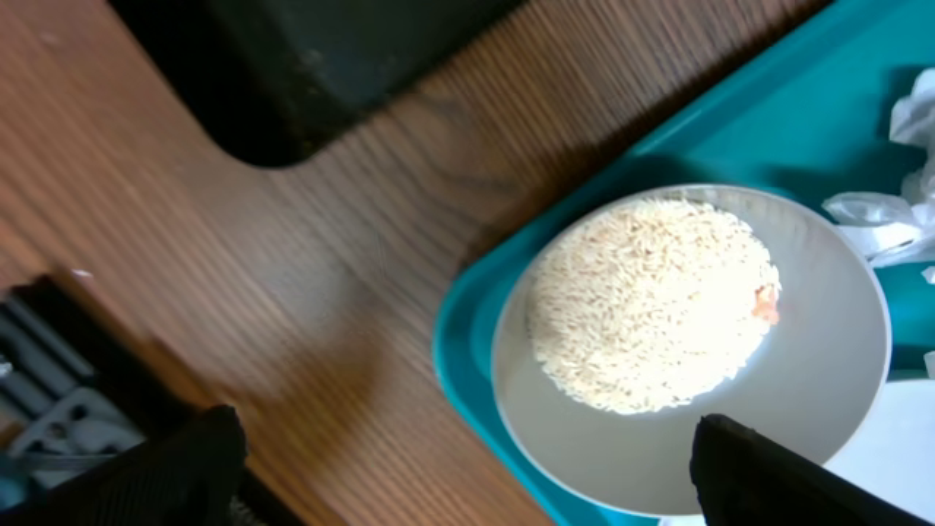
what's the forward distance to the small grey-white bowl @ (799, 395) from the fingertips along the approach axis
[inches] 2.3 in.
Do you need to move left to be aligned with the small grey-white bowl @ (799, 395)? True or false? False.
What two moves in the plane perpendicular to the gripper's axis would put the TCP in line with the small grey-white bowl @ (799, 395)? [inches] 4.7 in to the right; 1.7 in down.
